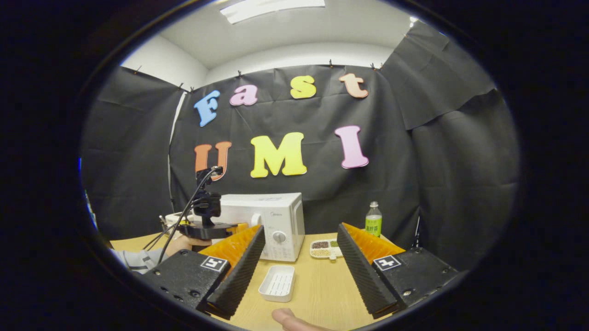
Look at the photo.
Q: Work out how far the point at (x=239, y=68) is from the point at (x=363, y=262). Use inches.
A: Roughly 69.2 in
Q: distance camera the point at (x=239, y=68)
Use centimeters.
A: Roughly 111.1 cm
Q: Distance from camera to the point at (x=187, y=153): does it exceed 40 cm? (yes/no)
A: Yes
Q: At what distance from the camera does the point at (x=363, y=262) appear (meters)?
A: Roughly 0.071 m
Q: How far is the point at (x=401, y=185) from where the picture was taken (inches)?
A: Roughly 27.7 in
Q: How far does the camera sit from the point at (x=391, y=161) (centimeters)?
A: Roughly 74.3 cm
